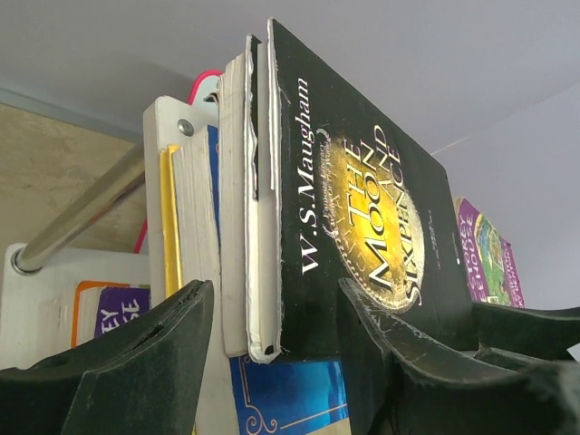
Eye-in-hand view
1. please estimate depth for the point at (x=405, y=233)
The depth is 227 millimeters.
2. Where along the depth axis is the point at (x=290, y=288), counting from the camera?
I'd say 139 millimeters.
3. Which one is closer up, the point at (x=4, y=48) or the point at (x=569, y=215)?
The point at (x=4, y=48) is nearer.
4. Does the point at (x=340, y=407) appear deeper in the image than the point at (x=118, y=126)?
No
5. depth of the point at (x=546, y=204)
I'd estimate 808 millimeters.
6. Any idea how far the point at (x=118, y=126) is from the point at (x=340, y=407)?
Best guess: 579 millimeters.
